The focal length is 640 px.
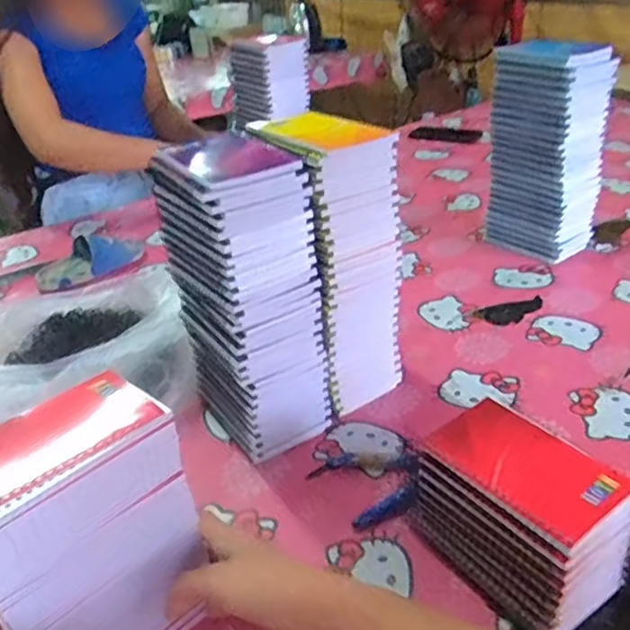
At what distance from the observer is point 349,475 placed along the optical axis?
0.600 metres

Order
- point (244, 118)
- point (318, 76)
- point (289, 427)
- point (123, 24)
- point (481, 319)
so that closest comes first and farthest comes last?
point (289, 427) < point (481, 319) < point (244, 118) < point (123, 24) < point (318, 76)

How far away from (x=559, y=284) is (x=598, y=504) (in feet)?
1.727

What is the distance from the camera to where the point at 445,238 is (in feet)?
3.482

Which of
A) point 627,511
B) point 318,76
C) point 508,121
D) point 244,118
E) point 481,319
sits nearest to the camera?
point 627,511

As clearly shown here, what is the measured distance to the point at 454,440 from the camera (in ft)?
1.611

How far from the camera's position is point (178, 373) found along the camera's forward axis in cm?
68.3

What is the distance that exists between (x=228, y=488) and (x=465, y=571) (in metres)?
0.231

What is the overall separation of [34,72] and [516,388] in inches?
39.14

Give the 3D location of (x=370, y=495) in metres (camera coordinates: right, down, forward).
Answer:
(0.050, 0.163, 0.577)

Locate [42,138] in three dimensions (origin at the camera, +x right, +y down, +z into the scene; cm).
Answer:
(-49.6, -32.2, 116.6)

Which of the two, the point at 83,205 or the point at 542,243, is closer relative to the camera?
the point at 542,243

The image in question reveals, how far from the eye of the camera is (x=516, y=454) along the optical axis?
1.539 feet

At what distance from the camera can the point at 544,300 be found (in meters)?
0.863

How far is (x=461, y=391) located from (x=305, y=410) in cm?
18.3

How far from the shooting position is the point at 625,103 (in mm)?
1706

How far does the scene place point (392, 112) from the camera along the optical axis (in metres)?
2.796

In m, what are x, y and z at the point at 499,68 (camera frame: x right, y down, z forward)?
(0.261, -0.347, 0.903)

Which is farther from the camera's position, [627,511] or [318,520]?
[318,520]

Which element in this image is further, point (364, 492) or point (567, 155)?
point (567, 155)

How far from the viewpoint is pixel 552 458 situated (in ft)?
1.515

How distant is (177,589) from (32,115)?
3.325 feet

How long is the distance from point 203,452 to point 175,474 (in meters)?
0.218
